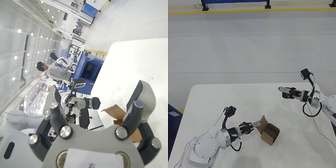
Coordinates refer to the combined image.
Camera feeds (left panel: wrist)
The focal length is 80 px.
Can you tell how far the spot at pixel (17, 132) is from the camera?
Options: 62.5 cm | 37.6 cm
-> 37.6 cm
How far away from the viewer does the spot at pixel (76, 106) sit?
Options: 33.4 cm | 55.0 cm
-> 33.4 cm
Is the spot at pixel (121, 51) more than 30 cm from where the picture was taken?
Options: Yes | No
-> Yes
